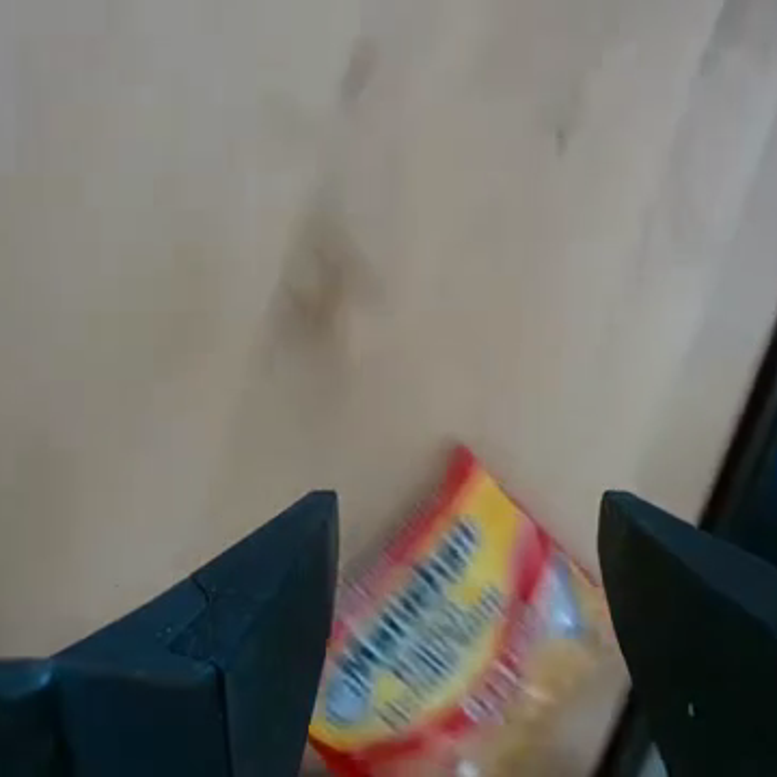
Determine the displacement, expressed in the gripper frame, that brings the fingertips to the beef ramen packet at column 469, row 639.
right 1.7 centimeters, down 13.3 centimeters, forward 13.4 centimeters
